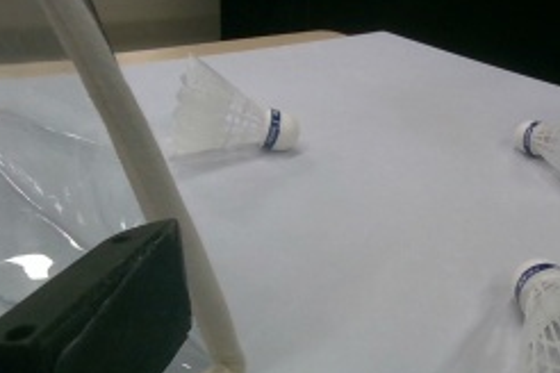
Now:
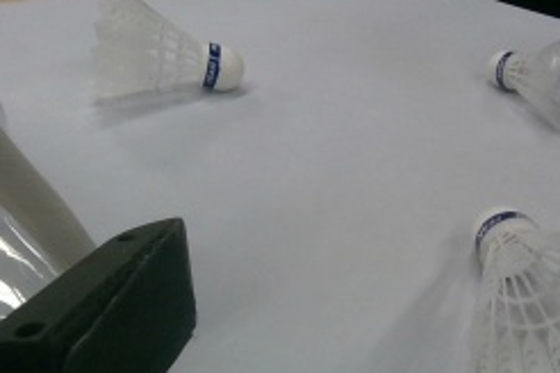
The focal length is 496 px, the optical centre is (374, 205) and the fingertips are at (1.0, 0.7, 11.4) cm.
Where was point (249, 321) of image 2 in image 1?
[316, 354]
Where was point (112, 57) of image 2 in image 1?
[187, 119]
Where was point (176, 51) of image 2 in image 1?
[241, 115]
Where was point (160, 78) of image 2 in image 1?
[228, 138]
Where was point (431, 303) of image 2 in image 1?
[477, 344]
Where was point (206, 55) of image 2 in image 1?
[267, 119]
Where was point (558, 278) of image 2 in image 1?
out of view
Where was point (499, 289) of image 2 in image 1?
[539, 332]
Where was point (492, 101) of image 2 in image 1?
[520, 165]
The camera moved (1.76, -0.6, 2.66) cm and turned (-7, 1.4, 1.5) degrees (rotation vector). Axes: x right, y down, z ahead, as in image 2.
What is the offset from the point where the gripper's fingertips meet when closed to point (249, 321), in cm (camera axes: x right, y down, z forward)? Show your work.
In image 1: (316, 354)
Lens distortion: small
Corrected for the turn = (316, 354) rotated by (7, -1.4, -1.5) degrees = (309, 292)
Disparity in x = 309 − 249 = 60 px
Pixels from centre = 309 − 374 = -65 px
Depth = (focal length × move right − pixels from centre × move ahead) ÷ disparity = (496 × 1.76 − (-65) × 2.66) ÷ 60 = (872.96 − (-172.9)) ÷ 60 = 1045.86 ÷ 60 = 17.4 cm
Right of the camera = (x − centre x) × depth ÷ focal length = (249 − 374) × 17.4 ÷ 496 = -4.4 cm
Down from the camera = (y − centre y) × depth ÷ focal length = (321 − 205) × 17.4 ÷ 496 = 4.1 cm
Offset = (right, down, depth) − fingertips = (-4.4, 4.1, 17.4) − (1.0, 0.7, 11.4) = (-5.4, 3.4, 6.0) cm
Is that point where the fingertips would close? no
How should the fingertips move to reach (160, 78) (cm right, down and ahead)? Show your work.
In image 1: (228, 138)
Lens distortion: small
Corrected for the turn = (228, 138) rotated by (7, -1.4, -1.5) degrees = (208, 78)
Disparity in x = 208 − 160 = 48 px
Pixels from centre = 208 − 374 = -166 px
Depth = (focal length × move right − pixels from centre × move ahead) ÷ disparity = (496 × 1.76 − (-166) × 2.66) ÷ 48 = (872.96 − (-441.56)) ÷ 48 = 1314.52 ÷ 48 = 27.4 cm
Right of the camera = (x − centre x) × depth ÷ focal length = (160 − 374) × 27.4 ÷ 496 = -11.8 cm
Down from the camera = (y − centre y) × depth ÷ focal length = (78 − 205) × 27.4 ÷ 496 = -7.0 cm
Offset = (right, down, depth) − fingertips = (-11.8, -7.0, 27.4) − (1.0, 0.7, 11.4) = (-12.8, -7.7, 16.0) cm
Is that point where the fingertips would close? no
